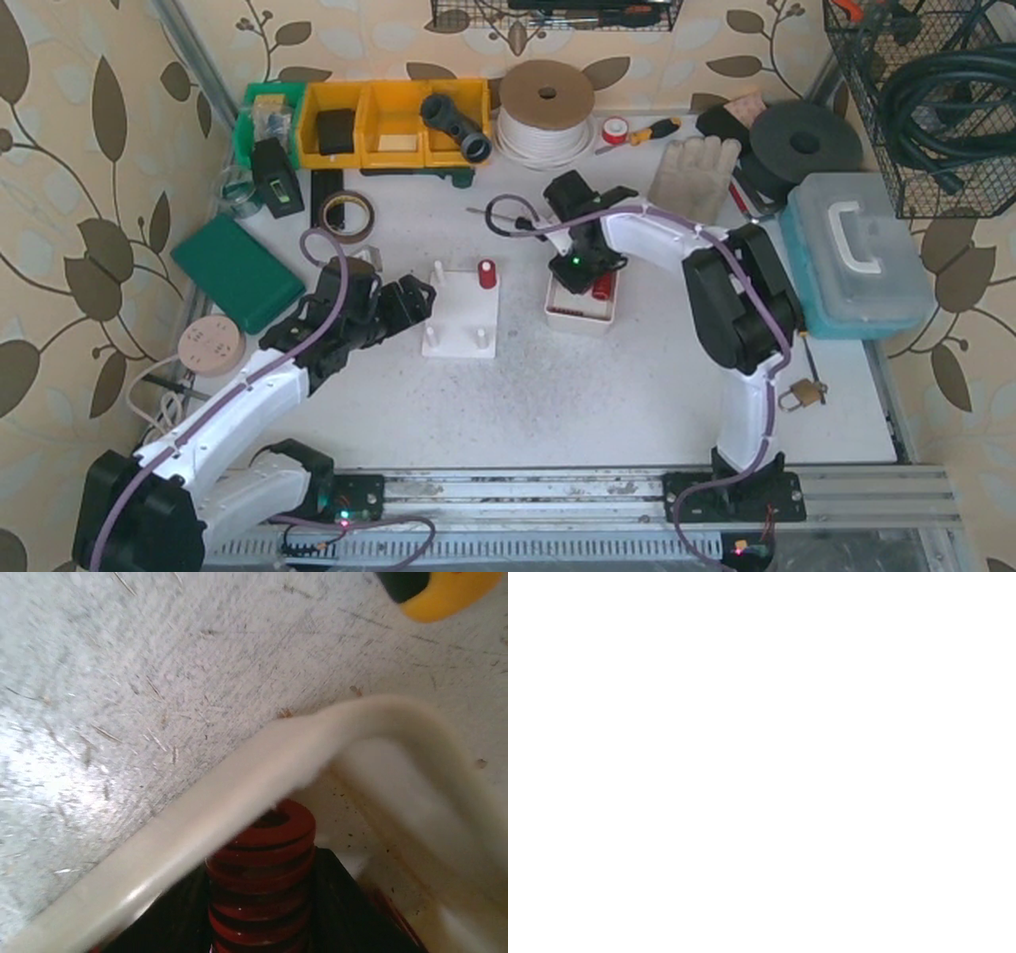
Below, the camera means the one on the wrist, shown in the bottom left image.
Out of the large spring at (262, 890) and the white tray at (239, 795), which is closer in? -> the large spring
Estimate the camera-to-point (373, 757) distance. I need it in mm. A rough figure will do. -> about 101 mm
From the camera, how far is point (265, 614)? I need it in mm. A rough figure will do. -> about 89 mm
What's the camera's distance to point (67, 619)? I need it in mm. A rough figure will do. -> about 86 mm
